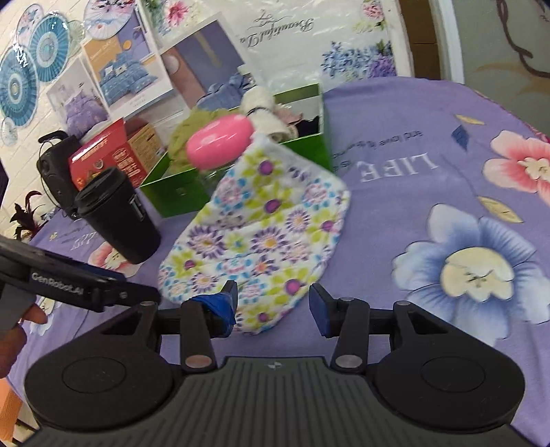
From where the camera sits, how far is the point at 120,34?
15.19 inches

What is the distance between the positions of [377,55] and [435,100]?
0.547 ft

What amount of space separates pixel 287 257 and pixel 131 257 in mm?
233

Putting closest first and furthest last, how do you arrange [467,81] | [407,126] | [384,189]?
[384,189] < [407,126] < [467,81]

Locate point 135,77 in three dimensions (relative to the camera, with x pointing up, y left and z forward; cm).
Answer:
(34.3, 32.6, 45.7)

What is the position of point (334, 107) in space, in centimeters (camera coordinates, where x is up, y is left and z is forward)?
(22.5, -11.1, 44.4)

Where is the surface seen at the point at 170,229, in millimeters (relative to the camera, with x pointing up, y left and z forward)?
(-7, 155, 354)

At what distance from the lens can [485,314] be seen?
0.122 meters

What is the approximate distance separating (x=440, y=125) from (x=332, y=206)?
25.0 cm

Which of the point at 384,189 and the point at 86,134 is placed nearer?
the point at 384,189

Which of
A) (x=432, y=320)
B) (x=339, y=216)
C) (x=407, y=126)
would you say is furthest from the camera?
(x=407, y=126)

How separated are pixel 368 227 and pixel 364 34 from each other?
1.430 feet

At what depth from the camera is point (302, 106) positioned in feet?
1.395

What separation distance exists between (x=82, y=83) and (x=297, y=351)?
76.3 centimetres

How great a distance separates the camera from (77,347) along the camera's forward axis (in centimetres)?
4.9

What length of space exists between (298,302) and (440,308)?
0.107m

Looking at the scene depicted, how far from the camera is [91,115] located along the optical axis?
20.50 inches

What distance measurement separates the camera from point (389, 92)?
1.358ft

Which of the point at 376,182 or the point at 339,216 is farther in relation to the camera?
the point at 376,182

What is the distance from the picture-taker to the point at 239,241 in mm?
230

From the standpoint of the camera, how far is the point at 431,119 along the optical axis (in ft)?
1.045

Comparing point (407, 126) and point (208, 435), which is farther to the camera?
point (407, 126)

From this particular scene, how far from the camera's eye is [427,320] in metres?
0.071
